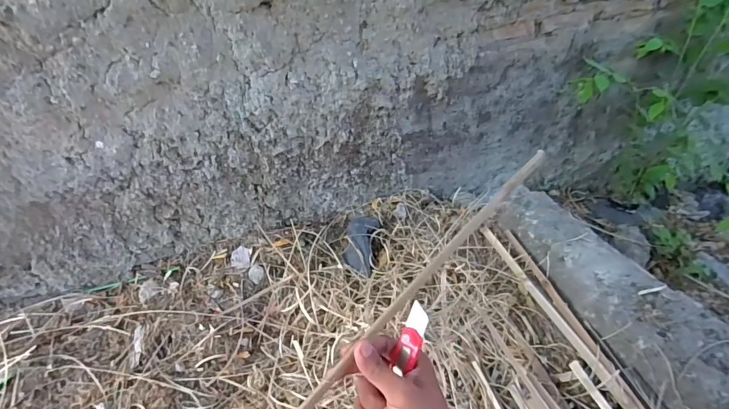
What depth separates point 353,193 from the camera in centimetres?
123.1

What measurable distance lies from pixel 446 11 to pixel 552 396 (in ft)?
3.117

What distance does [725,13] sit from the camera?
4.256 feet

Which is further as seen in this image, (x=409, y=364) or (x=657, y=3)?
(x=657, y=3)

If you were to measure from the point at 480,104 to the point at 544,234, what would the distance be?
44.2 centimetres

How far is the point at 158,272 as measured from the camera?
1.084 m

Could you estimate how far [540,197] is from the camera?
1198mm

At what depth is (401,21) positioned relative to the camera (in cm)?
98.6

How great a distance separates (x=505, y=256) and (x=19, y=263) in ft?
4.107

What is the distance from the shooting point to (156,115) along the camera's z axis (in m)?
0.906

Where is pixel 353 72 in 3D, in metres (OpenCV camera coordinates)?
(-0.028, -0.337, 1.004)

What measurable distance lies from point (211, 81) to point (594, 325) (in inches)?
41.26

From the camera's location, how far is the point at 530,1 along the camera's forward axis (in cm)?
112.4

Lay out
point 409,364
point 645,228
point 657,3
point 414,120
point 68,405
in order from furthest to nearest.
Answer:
point 645,228
point 657,3
point 414,120
point 68,405
point 409,364

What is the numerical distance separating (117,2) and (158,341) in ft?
2.517

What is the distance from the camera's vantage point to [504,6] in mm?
1095

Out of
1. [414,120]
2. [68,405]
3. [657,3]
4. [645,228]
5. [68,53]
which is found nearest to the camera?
[68,53]

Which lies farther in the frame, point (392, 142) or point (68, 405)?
point (392, 142)

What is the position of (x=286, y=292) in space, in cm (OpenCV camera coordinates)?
(-20.8, 23.6, 105.7)

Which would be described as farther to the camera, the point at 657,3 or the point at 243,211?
the point at 657,3

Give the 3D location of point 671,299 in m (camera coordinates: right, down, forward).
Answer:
(0.700, 0.217, 0.898)

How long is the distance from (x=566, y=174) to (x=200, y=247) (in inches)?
54.52

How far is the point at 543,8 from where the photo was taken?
1.154 metres
